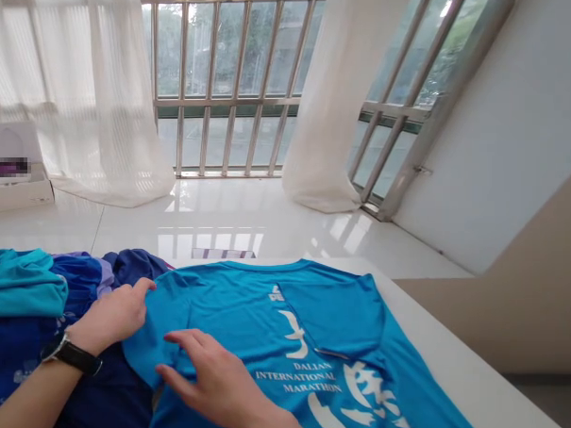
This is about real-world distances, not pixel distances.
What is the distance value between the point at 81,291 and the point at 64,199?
0.931 meters

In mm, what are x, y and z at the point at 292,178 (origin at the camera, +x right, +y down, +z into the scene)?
(28, -177, 1214)

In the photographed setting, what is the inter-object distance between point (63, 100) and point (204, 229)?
3.393ft

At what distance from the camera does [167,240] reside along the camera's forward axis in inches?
59.00

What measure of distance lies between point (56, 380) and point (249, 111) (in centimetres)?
115.5

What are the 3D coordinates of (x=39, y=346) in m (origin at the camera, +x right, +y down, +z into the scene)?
(-0.299, 0.237, 0.324)

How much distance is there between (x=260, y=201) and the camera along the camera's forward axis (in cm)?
145.2

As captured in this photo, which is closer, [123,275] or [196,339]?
[196,339]

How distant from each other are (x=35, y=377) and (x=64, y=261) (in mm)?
235

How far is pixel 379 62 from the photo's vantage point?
1.005 meters

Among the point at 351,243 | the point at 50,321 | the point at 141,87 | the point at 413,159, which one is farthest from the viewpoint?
the point at 351,243

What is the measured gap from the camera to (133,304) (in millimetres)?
379

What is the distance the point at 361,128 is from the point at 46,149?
1.164 metres

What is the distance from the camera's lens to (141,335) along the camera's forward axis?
444mm

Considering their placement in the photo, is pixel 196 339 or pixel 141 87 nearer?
pixel 196 339

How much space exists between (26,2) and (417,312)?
4.616ft

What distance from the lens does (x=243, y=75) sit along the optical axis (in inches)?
40.49

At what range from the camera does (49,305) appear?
0.335m

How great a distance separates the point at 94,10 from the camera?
625mm

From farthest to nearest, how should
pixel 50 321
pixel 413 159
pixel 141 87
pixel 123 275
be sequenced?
pixel 413 159, pixel 141 87, pixel 123 275, pixel 50 321

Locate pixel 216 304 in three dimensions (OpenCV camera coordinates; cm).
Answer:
(-12.3, 22.0, 58.0)

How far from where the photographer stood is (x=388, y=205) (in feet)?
3.787
